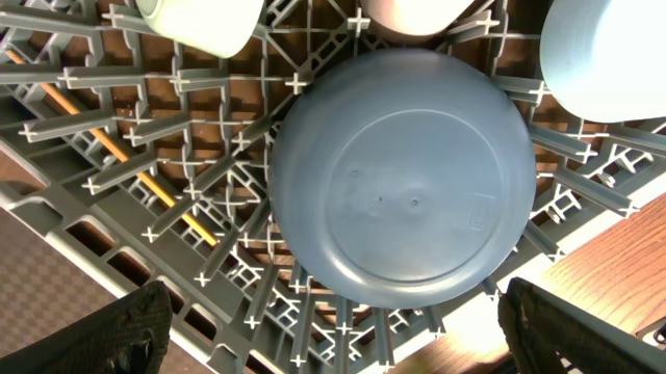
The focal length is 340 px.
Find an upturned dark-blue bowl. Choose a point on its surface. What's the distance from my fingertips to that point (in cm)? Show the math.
Where the fingertips would meet: at (329, 309), depth ≈ 9.5 cm
Upturned dark-blue bowl: at (401, 177), depth ≈ 21.3 cm
Forward = object depth − fingertip depth = 21.3 − 9.5 = 11.8 cm
Right of the fingertips ≈ 4.5 cm
Down from the fingertips ≈ -4.0 cm
Distance = √(forward² + right² + down²) = √(11.8² + 4.5² + (-4.0)²) = 13.2 cm
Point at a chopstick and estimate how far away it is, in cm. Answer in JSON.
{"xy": [152, 184], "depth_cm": 31.6}
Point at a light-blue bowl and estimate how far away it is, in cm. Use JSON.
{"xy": [604, 52], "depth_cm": 19.4}
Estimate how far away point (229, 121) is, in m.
0.298
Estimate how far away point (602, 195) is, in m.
0.241
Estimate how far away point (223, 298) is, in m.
0.334
